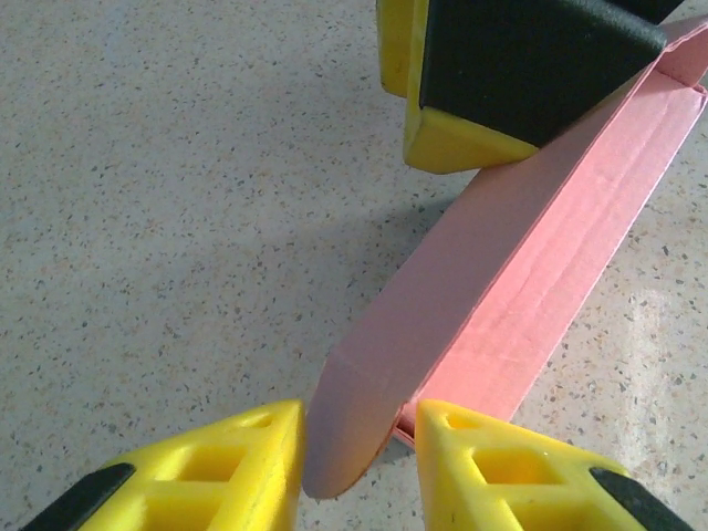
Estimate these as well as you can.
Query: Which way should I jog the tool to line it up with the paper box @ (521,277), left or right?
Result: From the hand's current position, the paper box @ (521,277) is to the right.
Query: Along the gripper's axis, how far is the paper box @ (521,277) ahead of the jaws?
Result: Moving straight along its axis, the tool tip reaches the level of the paper box @ (521,277) after 55 millimetres.
